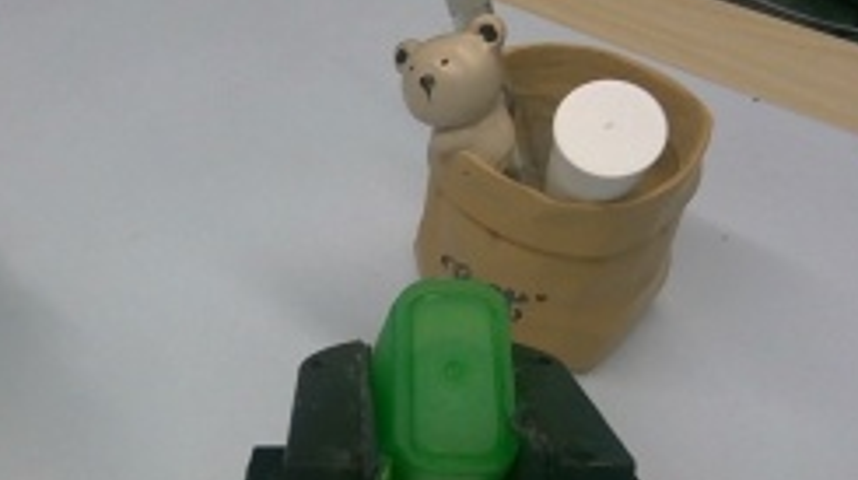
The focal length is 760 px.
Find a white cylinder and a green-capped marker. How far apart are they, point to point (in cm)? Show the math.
White cylinder: pixel (611, 127), depth ~ 18.4 cm
Green-capped marker: pixel (439, 362), depth ~ 9.0 cm
Offset across the image ~ 7.7 cm
Depth offset = 18.4 - 9.0 = 9.4 cm
Total distance = sqrt(offset across the image**2 + depth offset**2) = sqrt(7.7**2 + 9.4**2) = 12.2 cm
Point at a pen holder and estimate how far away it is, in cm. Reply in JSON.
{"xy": [576, 257], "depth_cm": 21.0}
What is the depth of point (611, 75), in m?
0.234
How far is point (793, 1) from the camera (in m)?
1.492
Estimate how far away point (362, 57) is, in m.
0.385
